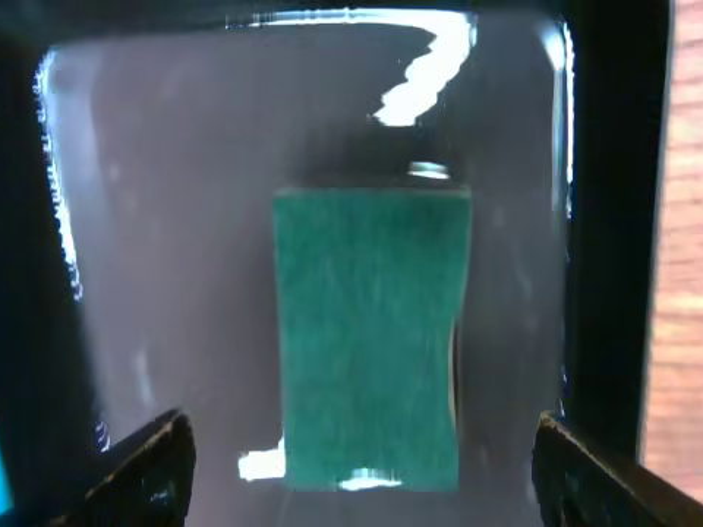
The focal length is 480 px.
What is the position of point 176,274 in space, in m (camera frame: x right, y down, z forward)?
(-0.061, 0.004, 0.167)

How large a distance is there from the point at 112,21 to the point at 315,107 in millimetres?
66

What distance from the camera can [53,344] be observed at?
164 millimetres

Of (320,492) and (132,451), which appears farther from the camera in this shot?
(320,492)

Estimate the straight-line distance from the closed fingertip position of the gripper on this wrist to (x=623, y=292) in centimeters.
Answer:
8.6

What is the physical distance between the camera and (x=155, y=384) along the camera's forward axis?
17.6cm

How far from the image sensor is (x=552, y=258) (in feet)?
0.515

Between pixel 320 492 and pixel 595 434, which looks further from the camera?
pixel 320 492

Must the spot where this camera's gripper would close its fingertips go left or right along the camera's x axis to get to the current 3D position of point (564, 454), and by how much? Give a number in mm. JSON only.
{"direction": "right", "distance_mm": 35}

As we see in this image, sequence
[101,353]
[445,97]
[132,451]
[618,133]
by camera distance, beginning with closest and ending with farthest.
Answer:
[132,451] < [618,133] < [445,97] < [101,353]

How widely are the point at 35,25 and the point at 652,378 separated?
0.234 meters

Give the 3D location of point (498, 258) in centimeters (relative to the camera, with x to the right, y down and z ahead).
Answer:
(4.9, -0.2, 15.8)

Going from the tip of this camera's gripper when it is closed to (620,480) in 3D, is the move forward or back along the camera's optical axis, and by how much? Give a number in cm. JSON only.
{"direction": "back", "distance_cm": 3.1}

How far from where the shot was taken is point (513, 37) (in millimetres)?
143

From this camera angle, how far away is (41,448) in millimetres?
158

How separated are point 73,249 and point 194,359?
5.6 centimetres

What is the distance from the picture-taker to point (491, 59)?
0.476 ft

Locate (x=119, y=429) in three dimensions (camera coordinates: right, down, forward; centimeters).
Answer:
(-8.8, 6.3, 18.2)

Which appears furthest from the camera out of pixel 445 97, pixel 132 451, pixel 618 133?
pixel 445 97

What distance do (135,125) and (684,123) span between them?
17.7 cm

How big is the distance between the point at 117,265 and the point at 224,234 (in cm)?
4.0

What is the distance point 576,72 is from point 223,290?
0.135 m

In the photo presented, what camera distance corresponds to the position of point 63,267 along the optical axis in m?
0.166

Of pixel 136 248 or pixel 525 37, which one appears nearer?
pixel 525 37

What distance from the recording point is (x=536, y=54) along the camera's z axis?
0.144 meters

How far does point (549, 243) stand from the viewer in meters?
0.156

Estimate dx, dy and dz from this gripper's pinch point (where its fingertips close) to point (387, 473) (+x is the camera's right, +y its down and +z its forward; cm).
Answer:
(0.9, 3.0, 5.1)
